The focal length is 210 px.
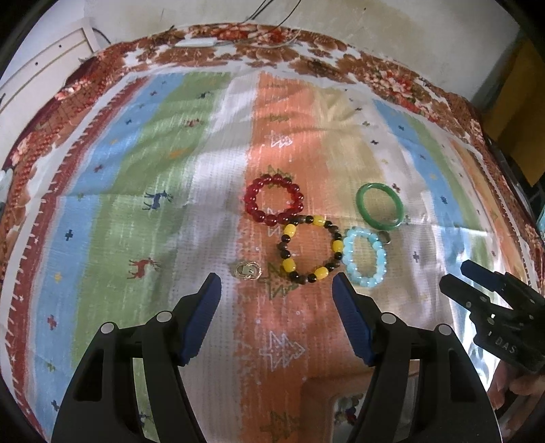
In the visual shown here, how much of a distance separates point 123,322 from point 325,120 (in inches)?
17.09

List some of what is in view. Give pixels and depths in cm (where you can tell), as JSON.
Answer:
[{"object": "small gold clasp", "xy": [247, 270], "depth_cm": 20.1}, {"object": "red bead bracelet", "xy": [274, 203]}, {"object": "striped cloth", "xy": [136, 211], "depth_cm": 20.4}]

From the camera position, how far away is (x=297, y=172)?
0.908ft

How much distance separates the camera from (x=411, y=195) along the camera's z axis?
0.963 feet

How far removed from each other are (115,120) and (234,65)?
0.340 meters

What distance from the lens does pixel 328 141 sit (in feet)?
1.059

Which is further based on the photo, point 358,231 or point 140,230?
point 358,231

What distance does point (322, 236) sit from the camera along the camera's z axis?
23.5cm

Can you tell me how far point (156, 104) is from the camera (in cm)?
31.1

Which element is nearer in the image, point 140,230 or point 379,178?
point 140,230

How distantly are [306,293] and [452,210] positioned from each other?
356mm

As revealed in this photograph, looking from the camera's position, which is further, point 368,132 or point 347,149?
point 368,132

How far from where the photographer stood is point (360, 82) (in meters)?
0.512

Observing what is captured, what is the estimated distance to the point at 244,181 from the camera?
25.4 cm

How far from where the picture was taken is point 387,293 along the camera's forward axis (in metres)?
0.211

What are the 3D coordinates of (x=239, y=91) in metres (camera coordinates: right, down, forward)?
(-0.074, -0.265, 0.353)

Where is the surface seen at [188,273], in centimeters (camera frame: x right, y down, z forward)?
(-8.5, 4.7, 18.7)

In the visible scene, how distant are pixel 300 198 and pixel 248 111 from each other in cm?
19.8
